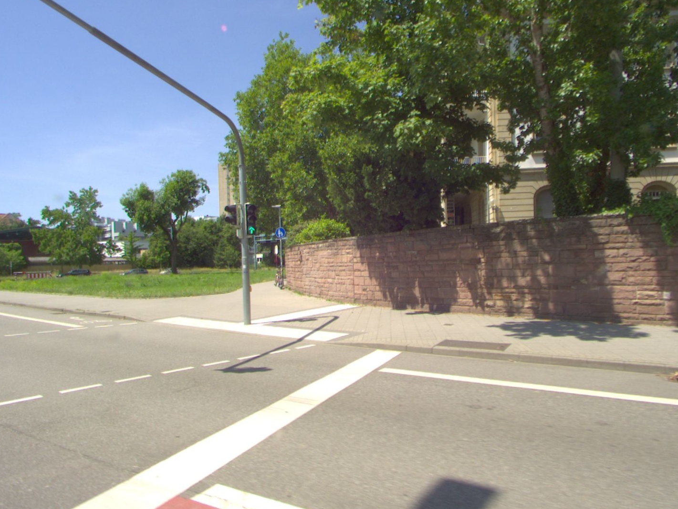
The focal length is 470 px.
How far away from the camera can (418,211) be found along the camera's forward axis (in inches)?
536

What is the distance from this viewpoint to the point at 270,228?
44.1 metres

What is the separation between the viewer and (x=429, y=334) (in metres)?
9.78

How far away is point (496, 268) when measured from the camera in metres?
12.1

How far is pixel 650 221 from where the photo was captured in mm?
9771

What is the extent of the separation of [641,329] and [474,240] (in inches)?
172

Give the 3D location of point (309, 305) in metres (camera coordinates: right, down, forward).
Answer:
(-1.05, 1.76, 16.86)

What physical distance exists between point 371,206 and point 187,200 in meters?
38.9

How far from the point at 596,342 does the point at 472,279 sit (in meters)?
4.44

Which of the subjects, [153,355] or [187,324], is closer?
[153,355]

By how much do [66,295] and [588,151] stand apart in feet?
80.5

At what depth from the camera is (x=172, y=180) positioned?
4924 cm

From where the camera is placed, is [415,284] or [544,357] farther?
[415,284]

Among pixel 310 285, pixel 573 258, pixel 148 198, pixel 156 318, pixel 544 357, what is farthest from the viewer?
pixel 148 198

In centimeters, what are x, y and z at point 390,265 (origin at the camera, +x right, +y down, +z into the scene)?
(165, 34, 1509)

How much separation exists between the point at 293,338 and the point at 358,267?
20.9 feet

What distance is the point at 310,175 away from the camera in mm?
32016

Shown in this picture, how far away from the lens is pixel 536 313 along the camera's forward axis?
37.3 feet

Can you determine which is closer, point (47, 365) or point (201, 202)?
point (47, 365)

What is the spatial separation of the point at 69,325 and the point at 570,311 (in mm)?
13303

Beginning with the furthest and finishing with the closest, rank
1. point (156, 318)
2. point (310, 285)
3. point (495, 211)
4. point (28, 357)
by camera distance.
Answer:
point (495, 211)
point (310, 285)
point (156, 318)
point (28, 357)

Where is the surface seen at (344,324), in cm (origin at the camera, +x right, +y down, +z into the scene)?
(15, 174, 1202)

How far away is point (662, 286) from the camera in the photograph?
9649mm
